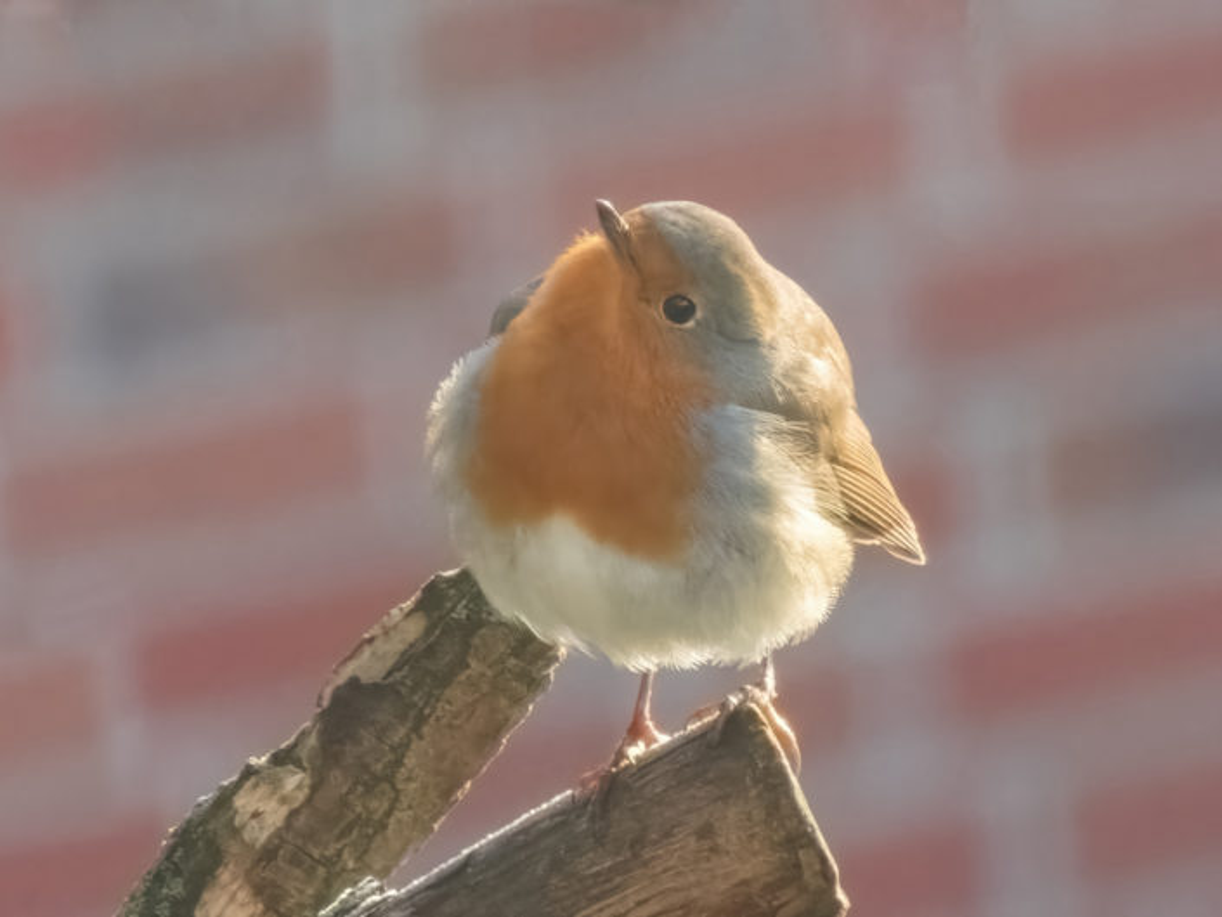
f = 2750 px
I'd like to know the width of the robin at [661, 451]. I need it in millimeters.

Roughly 84 mm.

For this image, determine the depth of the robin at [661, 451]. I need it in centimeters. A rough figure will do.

Depth: 54 cm.

